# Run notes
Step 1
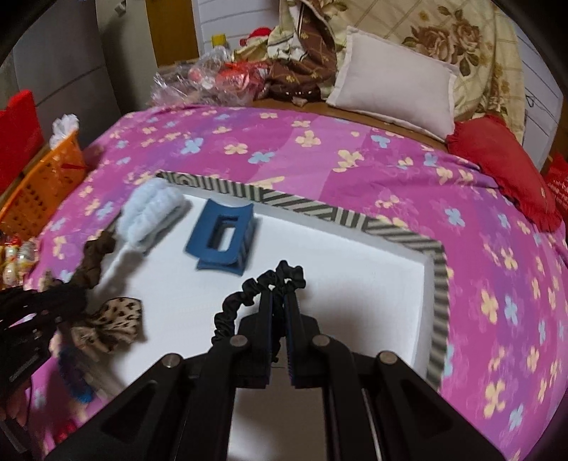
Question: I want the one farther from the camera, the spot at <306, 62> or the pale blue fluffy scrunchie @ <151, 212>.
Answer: the spot at <306, 62>

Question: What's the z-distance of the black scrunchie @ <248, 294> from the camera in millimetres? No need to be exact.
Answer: 124 mm

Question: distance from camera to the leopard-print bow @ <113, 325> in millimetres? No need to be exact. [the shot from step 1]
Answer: 139 mm

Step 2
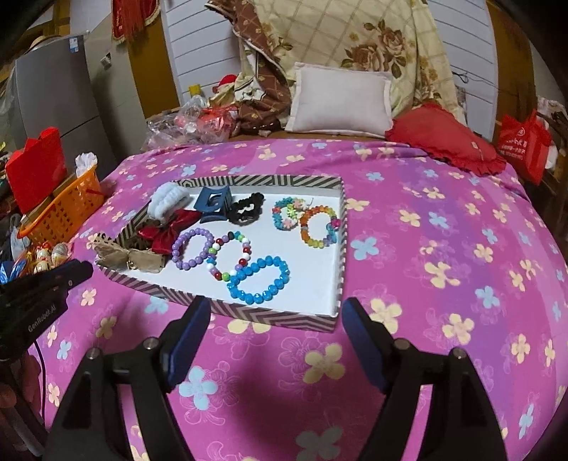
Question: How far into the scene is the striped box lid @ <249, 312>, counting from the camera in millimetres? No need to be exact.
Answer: 183 mm

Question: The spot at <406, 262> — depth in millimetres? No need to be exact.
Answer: 225 mm

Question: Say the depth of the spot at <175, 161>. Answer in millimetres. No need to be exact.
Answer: 615 mm

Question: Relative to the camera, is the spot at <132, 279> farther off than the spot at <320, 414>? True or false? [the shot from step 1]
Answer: true

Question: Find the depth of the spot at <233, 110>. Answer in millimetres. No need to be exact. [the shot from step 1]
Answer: 463 mm

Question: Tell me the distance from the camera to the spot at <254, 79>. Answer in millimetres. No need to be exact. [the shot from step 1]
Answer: 556 mm

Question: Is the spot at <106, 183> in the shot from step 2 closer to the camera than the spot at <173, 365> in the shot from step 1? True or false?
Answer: false

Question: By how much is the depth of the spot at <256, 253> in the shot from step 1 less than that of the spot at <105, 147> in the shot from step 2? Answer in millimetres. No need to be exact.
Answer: 805 mm

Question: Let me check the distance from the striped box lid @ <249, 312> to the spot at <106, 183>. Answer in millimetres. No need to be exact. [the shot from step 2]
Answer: 717 mm

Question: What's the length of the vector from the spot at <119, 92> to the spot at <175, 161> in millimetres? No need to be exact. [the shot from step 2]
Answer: 1255 mm

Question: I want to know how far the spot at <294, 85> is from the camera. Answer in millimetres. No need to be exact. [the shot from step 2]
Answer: 759 mm

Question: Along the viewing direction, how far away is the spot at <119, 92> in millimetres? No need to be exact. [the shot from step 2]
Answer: 1009 mm

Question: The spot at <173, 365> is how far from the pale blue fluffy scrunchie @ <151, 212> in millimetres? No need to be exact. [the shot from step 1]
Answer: 181 mm

